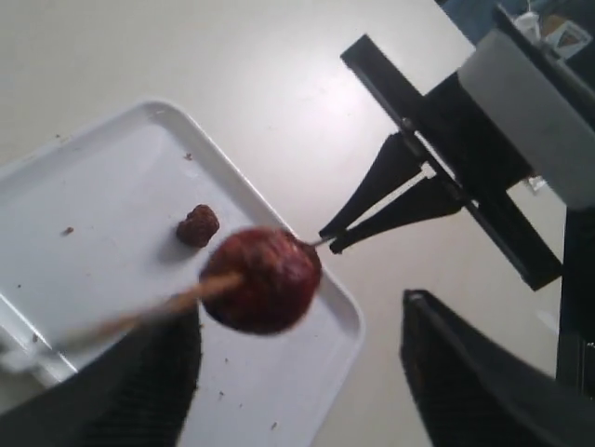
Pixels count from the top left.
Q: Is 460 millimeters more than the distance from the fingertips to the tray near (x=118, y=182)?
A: Yes.
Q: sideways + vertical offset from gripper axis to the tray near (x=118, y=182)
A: 125 millimeters left, 27 millimeters down.
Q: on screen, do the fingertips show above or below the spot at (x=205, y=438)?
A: Above.
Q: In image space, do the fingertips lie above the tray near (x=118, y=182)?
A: No.
